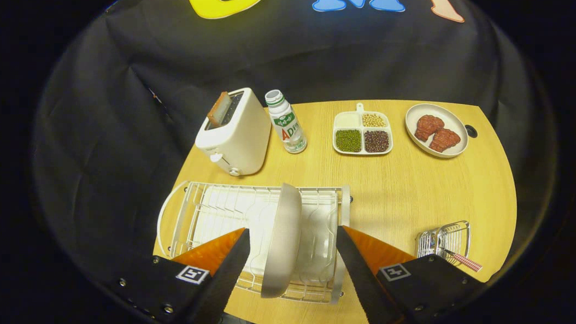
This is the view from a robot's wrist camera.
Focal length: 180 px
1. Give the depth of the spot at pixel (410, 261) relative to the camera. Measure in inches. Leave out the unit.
2.6
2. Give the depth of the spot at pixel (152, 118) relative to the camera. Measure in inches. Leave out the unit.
25.9
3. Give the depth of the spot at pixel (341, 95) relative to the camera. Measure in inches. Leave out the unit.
25.0
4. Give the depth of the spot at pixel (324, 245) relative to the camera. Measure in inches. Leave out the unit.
11.9
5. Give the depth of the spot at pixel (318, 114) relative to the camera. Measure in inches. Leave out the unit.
21.3
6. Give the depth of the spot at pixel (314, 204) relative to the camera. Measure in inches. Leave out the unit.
14.1
